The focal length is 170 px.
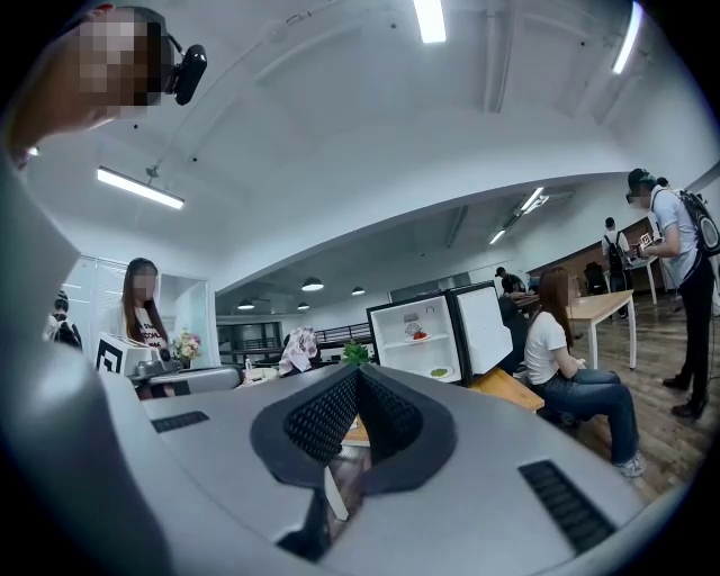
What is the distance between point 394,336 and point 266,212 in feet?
8.93

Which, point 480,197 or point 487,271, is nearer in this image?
point 480,197

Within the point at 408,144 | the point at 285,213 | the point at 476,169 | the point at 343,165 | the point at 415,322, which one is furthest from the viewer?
the point at 285,213

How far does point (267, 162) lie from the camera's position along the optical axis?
6.956 feet

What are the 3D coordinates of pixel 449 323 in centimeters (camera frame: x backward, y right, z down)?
(-73.9, 41.3, 18.4)

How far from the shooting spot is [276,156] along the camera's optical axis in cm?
208.2

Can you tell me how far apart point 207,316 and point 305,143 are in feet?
11.06

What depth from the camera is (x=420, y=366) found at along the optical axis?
36.71 inches

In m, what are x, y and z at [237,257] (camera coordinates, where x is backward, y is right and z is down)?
(-2.598, -2.174, -0.481)

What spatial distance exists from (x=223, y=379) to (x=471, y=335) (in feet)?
2.80

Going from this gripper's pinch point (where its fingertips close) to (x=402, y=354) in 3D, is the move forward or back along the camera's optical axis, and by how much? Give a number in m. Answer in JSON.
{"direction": "forward", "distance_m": 0.871}

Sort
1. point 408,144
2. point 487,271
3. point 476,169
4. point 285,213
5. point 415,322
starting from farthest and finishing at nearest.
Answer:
1. point 487,271
2. point 285,213
3. point 408,144
4. point 476,169
5. point 415,322

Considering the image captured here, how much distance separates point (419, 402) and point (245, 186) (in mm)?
3540

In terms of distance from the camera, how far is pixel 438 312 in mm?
935

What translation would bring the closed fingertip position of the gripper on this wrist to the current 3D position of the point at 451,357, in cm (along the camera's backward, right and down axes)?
(-67.2, 47.1, 32.2)

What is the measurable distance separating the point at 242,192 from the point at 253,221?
0.75m

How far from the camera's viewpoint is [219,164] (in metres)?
1.86

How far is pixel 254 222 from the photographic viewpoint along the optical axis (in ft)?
8.29

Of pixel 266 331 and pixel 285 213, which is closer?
pixel 285 213

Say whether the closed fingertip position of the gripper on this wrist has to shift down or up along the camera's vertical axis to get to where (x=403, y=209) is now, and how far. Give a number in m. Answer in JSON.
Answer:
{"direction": "up", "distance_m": 0.826}

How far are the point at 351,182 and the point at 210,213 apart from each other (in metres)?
2.98

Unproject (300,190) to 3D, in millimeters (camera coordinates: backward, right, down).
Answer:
(-2217, -879, -1361)

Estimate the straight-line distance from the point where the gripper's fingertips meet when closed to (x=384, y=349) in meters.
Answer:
0.84

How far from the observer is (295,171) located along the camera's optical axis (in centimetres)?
228.1

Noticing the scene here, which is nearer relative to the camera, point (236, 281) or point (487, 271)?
point (236, 281)

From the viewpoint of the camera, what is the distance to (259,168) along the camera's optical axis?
2.16 m

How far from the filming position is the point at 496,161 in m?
1.34
